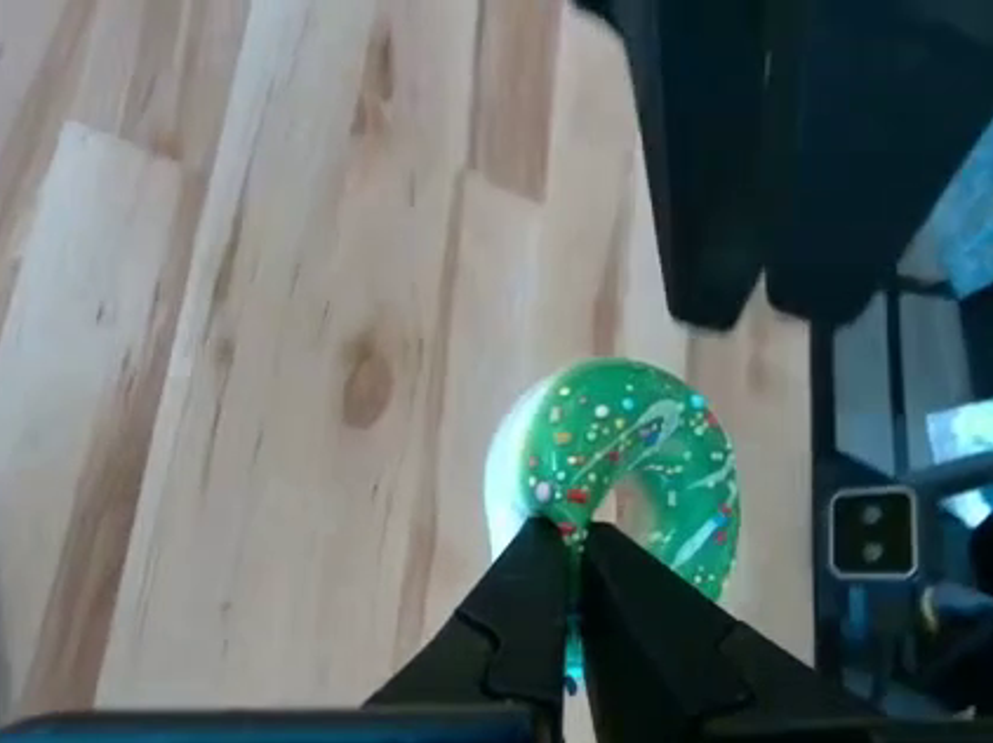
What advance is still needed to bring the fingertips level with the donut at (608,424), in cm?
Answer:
1.6 centimetres
